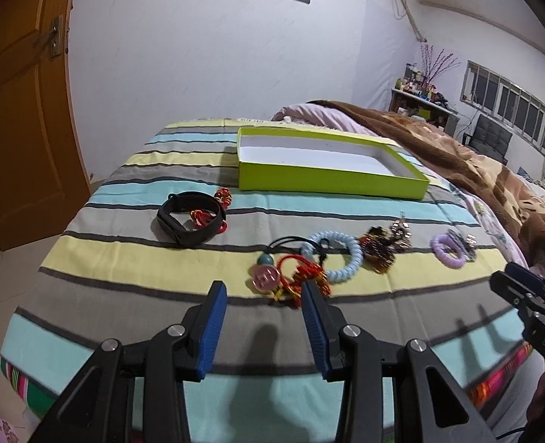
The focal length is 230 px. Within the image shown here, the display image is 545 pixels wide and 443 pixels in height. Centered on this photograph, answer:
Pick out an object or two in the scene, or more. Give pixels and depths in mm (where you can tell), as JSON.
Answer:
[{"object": "orange wooden door", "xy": [15, 127]}, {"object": "striped cotton bedspread", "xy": [123, 269], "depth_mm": 153}]

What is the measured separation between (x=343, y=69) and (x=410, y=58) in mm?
1255

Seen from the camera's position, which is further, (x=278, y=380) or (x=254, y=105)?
(x=254, y=105)

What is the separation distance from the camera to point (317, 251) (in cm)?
19.8

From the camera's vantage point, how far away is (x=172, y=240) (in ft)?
0.611

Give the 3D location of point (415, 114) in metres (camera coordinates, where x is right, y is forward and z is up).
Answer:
(1.583, 1.976, 1.181)

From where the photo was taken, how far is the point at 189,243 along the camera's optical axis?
0.180 m

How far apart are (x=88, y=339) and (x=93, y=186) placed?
1.297 m

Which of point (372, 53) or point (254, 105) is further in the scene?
point (372, 53)

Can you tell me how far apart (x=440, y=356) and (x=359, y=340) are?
4.68 inches

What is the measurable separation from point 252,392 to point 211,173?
0.812ft

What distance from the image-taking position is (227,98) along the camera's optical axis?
121.7 cm

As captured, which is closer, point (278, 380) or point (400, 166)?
point (278, 380)

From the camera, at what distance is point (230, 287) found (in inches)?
6.21

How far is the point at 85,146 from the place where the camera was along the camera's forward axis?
0.900m

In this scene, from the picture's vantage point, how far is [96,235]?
0.575ft

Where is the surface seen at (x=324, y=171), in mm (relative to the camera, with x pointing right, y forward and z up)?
(59, 253, 56)

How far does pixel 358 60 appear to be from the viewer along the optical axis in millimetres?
1515
